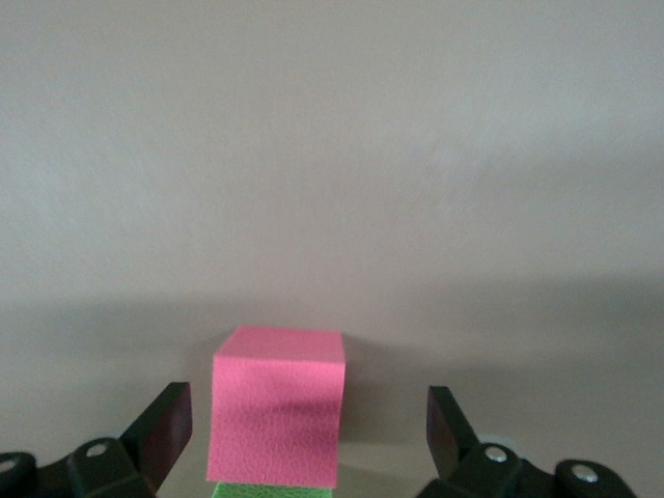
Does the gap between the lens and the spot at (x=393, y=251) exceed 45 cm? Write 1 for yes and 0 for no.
0
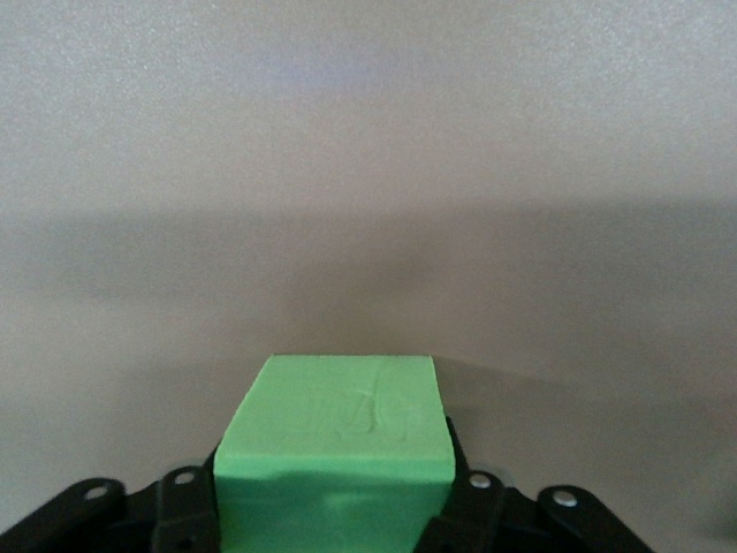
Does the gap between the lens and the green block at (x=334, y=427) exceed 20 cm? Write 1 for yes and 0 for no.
0
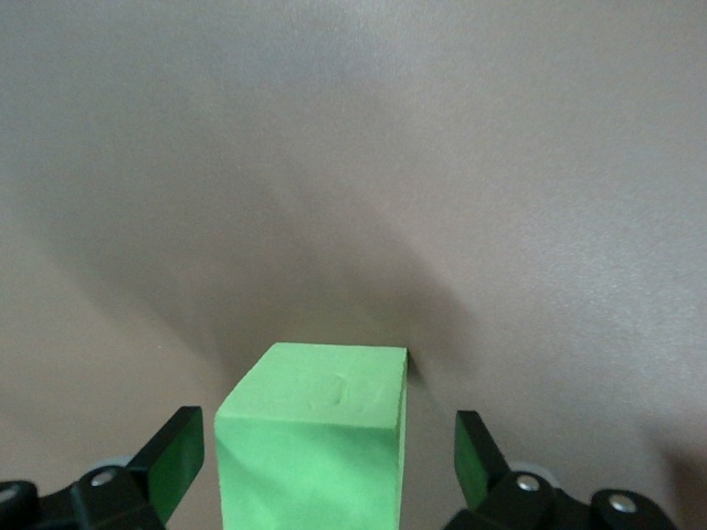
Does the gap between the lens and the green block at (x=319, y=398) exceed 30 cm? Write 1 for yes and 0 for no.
0
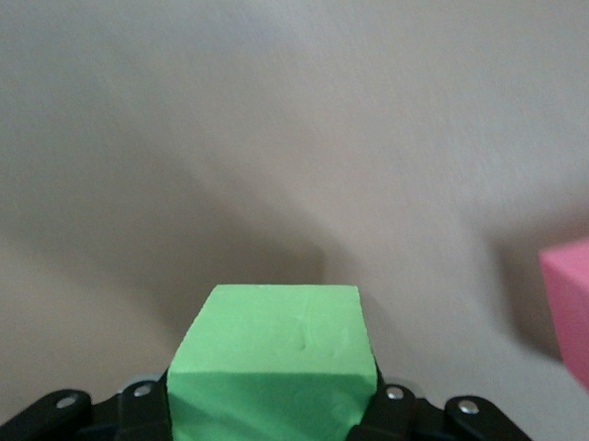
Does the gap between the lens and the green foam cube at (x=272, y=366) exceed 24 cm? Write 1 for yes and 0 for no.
0
